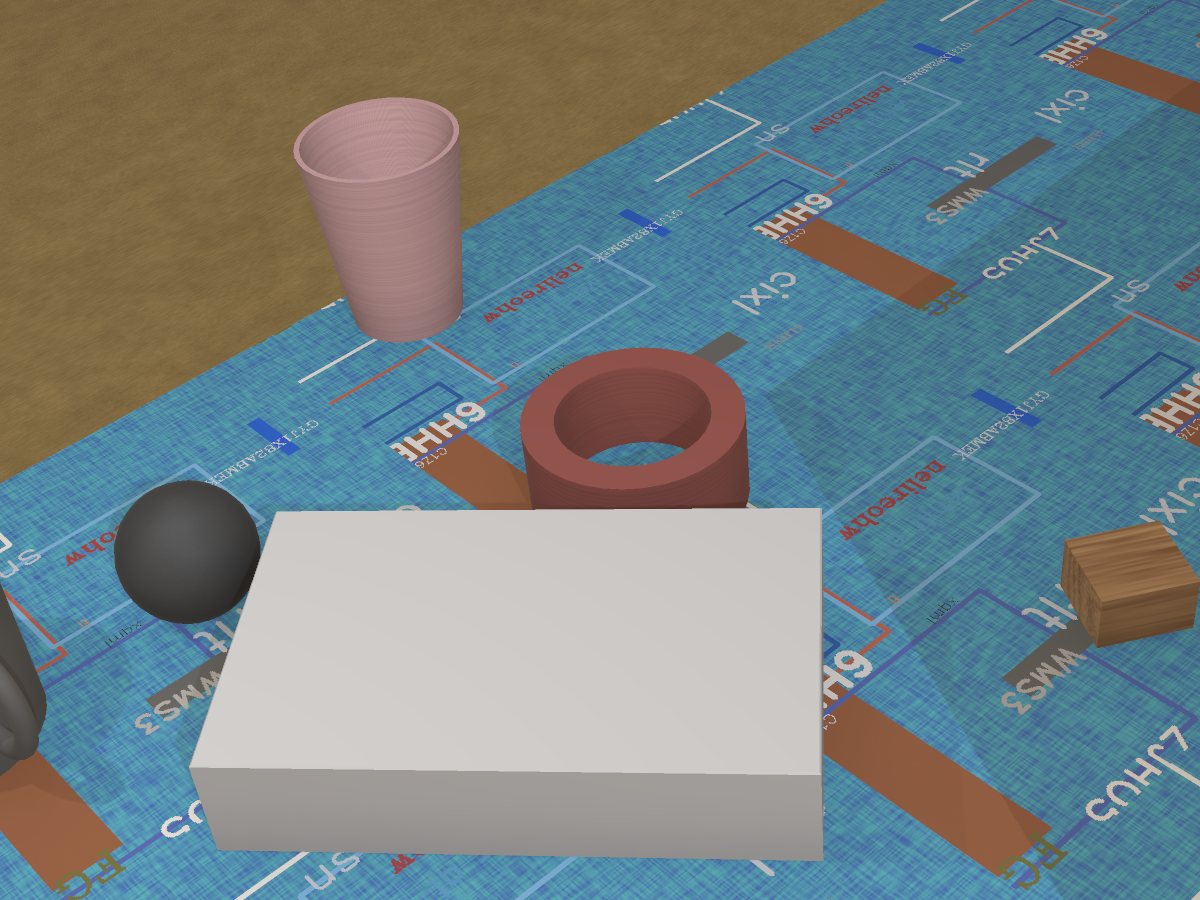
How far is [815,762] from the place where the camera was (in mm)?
706

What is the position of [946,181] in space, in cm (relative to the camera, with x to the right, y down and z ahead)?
(20.8, -16.1, 111.3)

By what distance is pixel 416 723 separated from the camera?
740 mm

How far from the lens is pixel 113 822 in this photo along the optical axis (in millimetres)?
784

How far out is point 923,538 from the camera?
0.874 meters

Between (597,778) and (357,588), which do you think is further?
(357,588)

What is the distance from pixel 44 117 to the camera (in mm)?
3229

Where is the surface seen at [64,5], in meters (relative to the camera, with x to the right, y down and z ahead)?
(-1.034, -0.858, 3.577)

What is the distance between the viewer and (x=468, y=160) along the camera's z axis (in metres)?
2.983

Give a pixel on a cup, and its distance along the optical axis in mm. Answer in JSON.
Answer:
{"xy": [390, 217], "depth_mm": 972}

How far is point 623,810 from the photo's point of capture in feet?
2.382

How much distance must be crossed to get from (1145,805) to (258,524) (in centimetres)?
44.3

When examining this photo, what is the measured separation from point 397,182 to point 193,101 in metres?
2.392

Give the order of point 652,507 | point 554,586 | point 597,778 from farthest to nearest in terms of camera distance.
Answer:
1. point 652,507
2. point 554,586
3. point 597,778

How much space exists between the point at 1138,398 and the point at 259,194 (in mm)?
2212

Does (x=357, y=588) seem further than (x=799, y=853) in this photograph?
Yes

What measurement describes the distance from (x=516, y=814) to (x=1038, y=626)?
254 millimetres

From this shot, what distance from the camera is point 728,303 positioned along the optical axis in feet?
3.400
